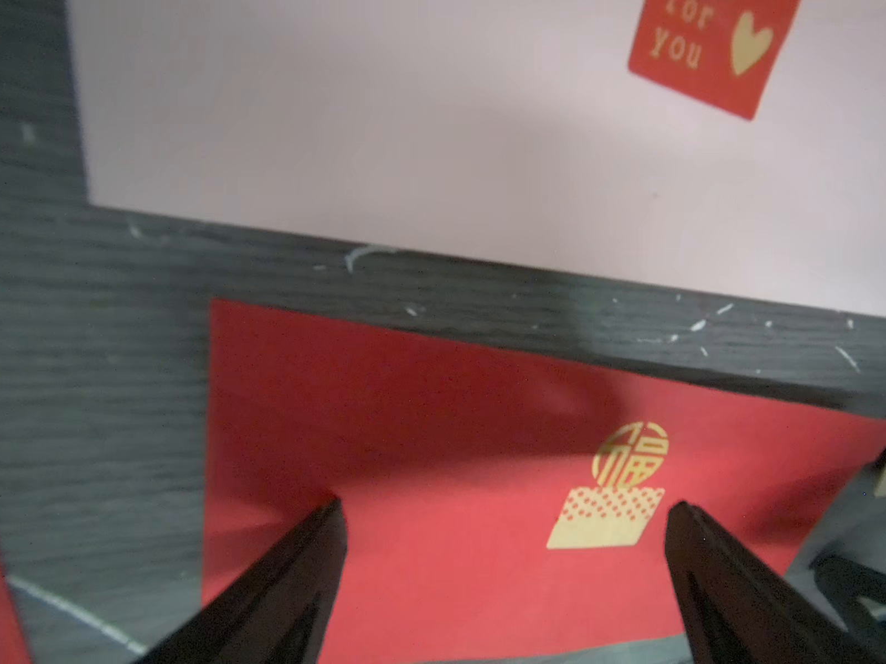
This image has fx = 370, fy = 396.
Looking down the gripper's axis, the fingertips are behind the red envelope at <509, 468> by 0.4 inches.
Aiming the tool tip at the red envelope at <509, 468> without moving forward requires 0.1 inches to the right and 0.3 inches up.
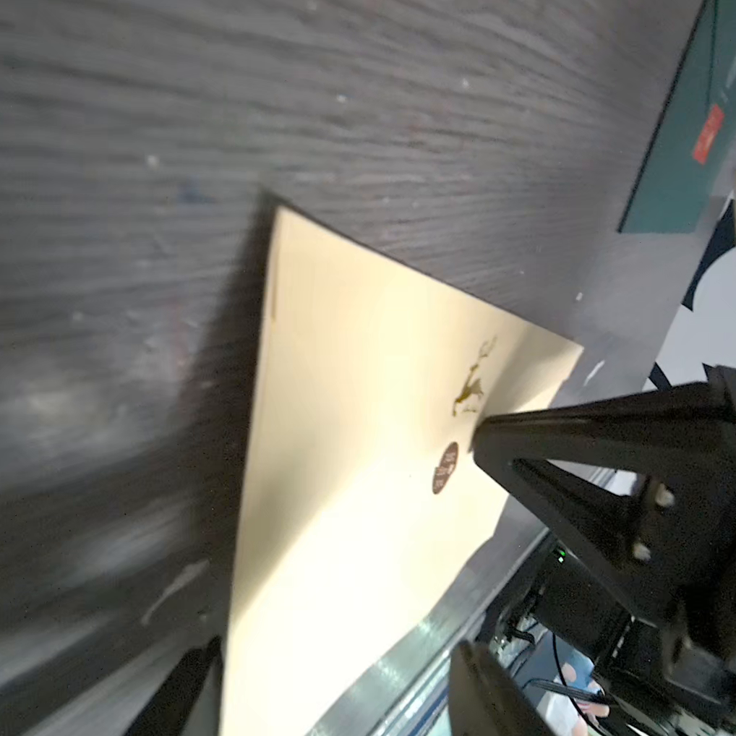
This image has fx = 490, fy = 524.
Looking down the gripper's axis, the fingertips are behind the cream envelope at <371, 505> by 2.1 inches.
